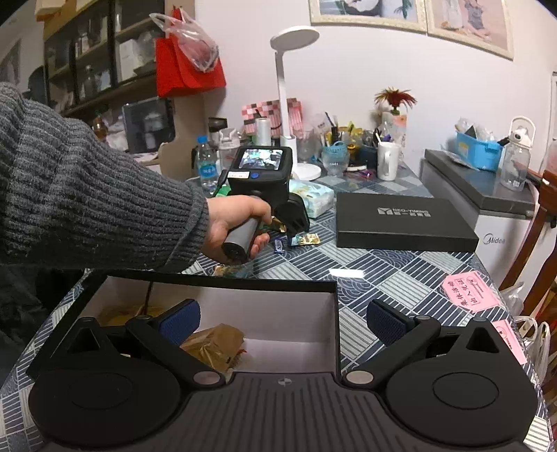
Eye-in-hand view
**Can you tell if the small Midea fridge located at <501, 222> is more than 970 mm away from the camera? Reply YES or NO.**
NO.

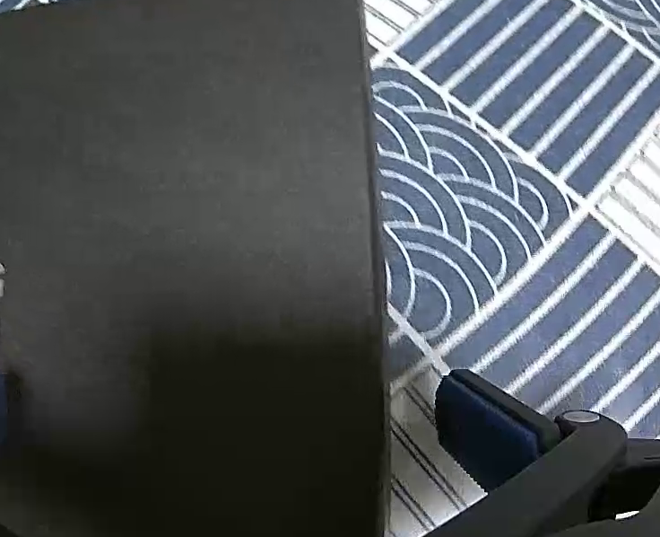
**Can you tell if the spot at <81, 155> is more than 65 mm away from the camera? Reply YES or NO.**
YES.

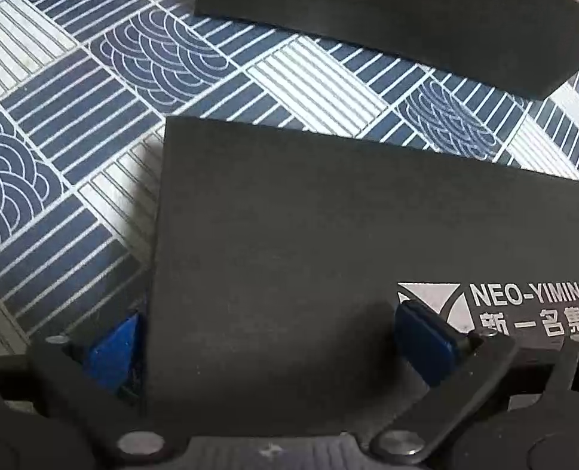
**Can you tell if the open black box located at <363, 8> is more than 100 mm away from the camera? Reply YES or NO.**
YES.

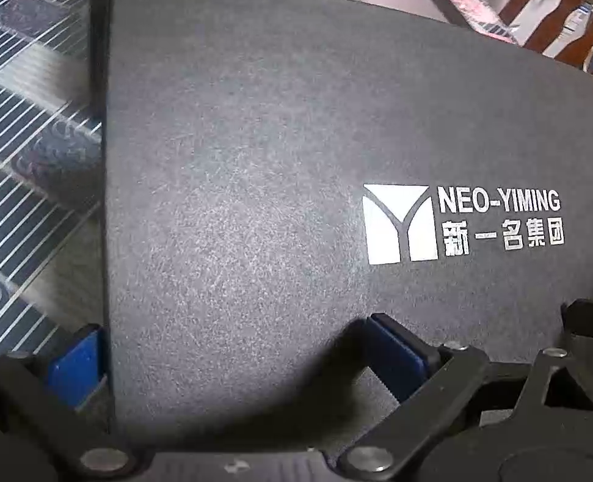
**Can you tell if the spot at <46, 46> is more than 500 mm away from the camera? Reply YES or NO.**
NO.

